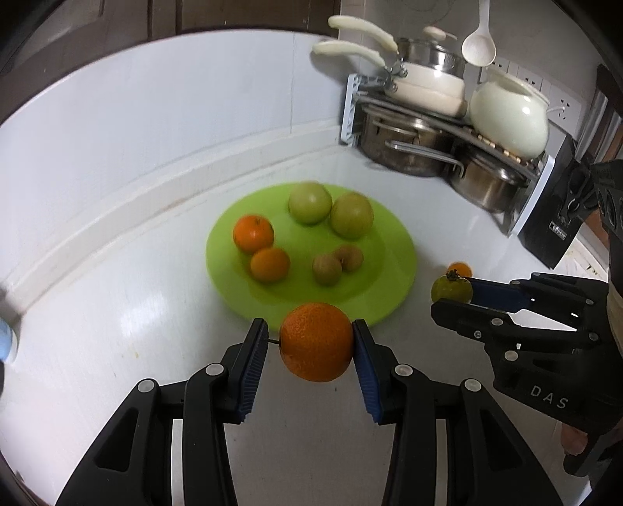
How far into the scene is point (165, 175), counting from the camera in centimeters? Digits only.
28.5
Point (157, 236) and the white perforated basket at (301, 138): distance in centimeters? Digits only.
Not found.
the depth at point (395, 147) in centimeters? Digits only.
33.3
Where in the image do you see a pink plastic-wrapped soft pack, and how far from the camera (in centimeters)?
Not in frame.
